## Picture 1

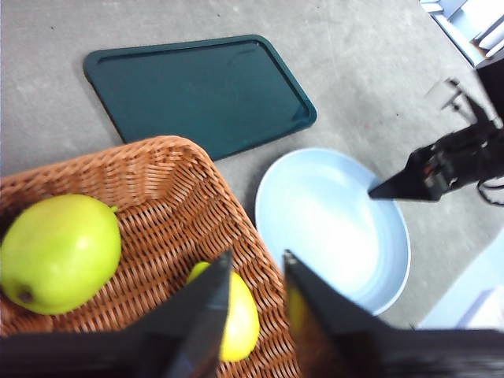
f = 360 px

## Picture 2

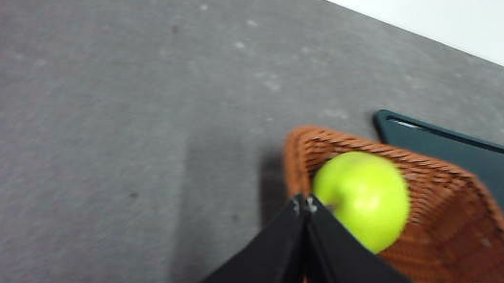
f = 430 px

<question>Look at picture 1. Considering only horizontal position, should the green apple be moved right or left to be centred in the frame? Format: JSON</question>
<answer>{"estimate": "right"}</answer>
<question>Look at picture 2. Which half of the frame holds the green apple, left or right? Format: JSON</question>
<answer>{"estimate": "right"}</answer>
